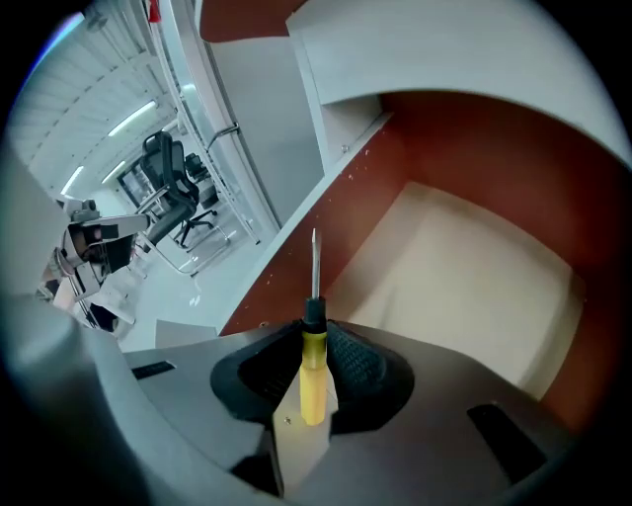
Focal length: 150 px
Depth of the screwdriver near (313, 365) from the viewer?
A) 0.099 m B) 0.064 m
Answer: A) 0.099 m
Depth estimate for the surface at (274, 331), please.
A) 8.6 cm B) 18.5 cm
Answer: A) 8.6 cm
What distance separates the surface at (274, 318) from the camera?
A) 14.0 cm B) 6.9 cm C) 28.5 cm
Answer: A) 14.0 cm
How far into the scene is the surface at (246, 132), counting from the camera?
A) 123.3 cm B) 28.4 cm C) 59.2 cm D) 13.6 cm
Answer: B) 28.4 cm
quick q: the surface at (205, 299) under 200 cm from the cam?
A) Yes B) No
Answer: A) Yes
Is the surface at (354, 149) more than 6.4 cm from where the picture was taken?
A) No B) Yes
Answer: B) Yes
